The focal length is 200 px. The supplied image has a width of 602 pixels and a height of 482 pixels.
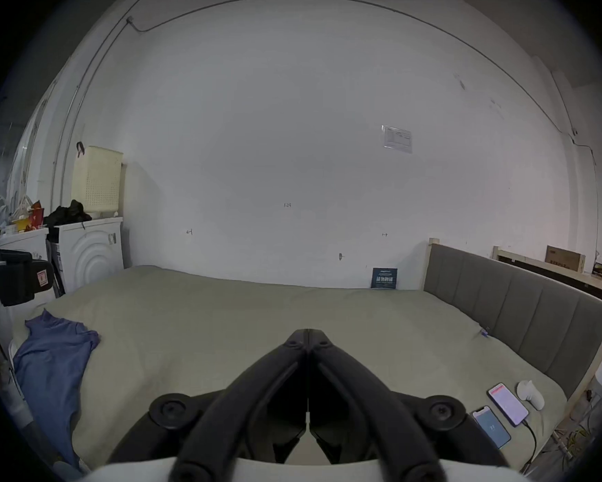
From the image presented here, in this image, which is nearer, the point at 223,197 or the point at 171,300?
the point at 171,300

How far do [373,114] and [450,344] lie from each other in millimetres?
1309

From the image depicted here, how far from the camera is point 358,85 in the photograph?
3.288 ft

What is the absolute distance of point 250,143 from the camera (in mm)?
1074

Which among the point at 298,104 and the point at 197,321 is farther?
the point at 298,104

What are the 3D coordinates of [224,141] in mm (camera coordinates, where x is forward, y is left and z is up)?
(1071, 486, 620)

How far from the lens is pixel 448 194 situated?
3.582ft

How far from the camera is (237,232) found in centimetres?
114.4

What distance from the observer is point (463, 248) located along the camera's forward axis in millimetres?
1142

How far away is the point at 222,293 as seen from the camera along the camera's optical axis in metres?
0.904

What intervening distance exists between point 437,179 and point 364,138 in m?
0.583

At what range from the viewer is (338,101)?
102.6cm

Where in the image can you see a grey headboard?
(510, 313)

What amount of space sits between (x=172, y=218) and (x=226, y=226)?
42.1 centimetres

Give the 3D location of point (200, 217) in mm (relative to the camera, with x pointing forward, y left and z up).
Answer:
(1135, 641, 150)

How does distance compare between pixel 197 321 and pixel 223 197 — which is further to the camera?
pixel 223 197

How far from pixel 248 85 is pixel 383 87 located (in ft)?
3.027

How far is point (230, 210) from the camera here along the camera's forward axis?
3.701 ft
